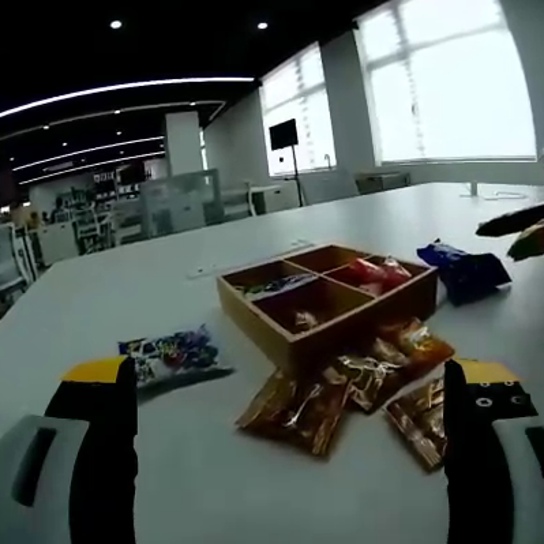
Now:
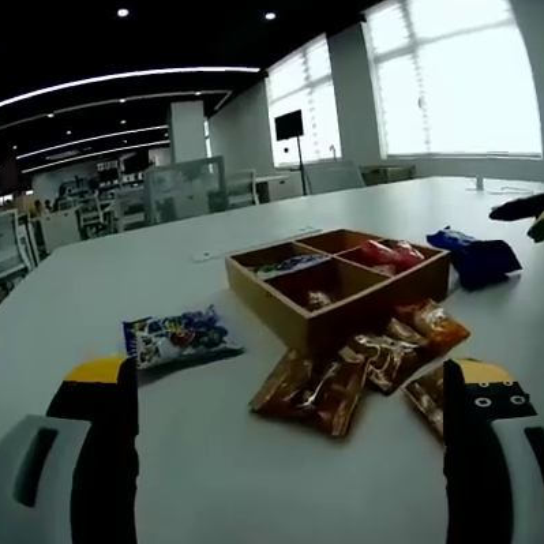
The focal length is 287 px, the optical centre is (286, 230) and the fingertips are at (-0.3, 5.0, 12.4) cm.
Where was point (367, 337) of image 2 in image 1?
[350, 358]
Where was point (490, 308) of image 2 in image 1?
[478, 322]
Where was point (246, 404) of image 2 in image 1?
[233, 422]
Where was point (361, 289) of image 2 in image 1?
[346, 310]
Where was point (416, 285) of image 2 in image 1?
[401, 304]
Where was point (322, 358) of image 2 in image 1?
[306, 379]
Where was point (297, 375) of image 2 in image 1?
[283, 395]
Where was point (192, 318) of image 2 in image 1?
[185, 338]
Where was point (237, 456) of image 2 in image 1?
[226, 470]
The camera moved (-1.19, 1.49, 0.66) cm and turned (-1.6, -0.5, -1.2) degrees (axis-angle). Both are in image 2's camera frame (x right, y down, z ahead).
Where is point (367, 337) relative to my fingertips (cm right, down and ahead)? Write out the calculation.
Match in image 1: (350, 358)
Lens distortion: noticeable, but triangulation still works here
Corrected for the turn = (350, 358) rotated by (1.6, 0.5, 1.2) degrees = (349, 350)
Parallax in x = 349 - 367 = -18 px
Pixels from centre = 349 - 286 = 63 px
Depth = (focal length * move right - pixels from centre * move ahead) / parallax = (287 * (-1.19) - 63 * 0.66) / (-18) = (-341.53 - 41.58) / (-18) = -383.11 / (-18) = 21.3 cm
Right of the camera ≈ 6.5 cm
Down from the camera ≈ 8.7 cm
From the fingertips = (right, down, depth) - fingertips = (6.5, 8.7, 21.3) - (-0.3, 5.0, 12.4) = (6.8, 3.7, 8.9) cm
Would closing now pinch that exact spot? no
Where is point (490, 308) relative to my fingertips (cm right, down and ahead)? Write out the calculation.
Match in image 1: (478, 322)
Lens distortion: too large to triangulate
Estimated depth ≈ 24.0 cm
Right of the camera ≈ 21.7 cm
Down from the camera ≈ 8.4 cm
From the fingertips = (right, down, depth) - fingertips = (21.7, 8.4, 24.0) - (-0.3, 5.0, 12.4) = (22.0, 3.4, 11.6) cm
Would closing now pinch that exact spot? no
